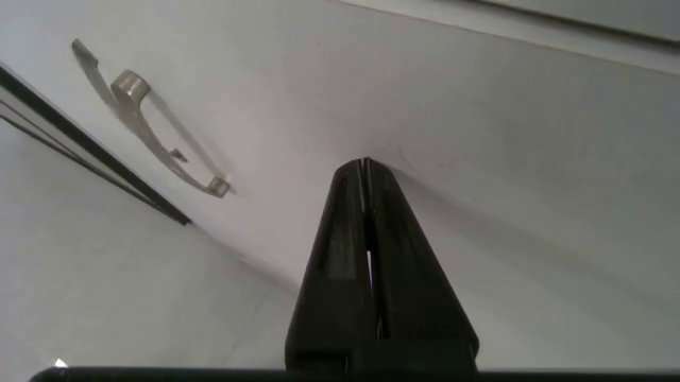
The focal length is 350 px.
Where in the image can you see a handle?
[134, 114]

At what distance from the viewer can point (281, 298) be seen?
2.734 ft

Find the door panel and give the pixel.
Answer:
(510,138)

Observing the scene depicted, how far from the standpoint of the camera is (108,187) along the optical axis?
1.072 m

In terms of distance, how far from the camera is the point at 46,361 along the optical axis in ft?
2.807
